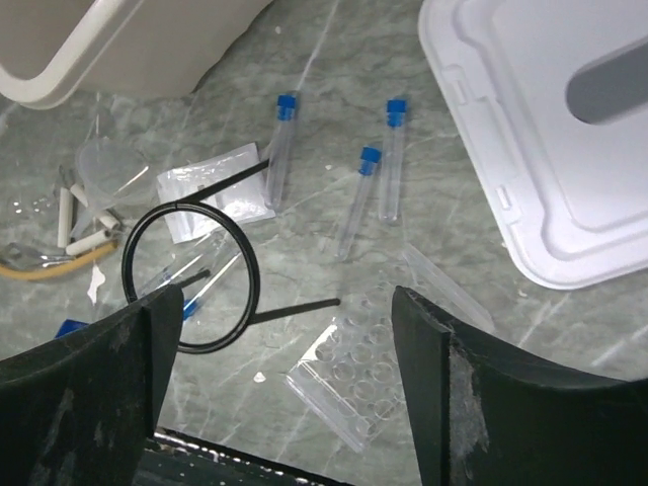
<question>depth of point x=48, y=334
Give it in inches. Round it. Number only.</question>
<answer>17</answer>
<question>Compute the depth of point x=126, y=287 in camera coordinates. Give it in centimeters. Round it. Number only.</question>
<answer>24</answer>
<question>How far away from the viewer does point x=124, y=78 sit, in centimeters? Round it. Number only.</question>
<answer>25</answer>
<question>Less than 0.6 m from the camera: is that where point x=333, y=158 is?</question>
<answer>Yes</answer>
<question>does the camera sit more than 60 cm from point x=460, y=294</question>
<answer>No</answer>
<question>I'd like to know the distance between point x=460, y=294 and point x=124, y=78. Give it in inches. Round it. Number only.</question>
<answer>10</answer>
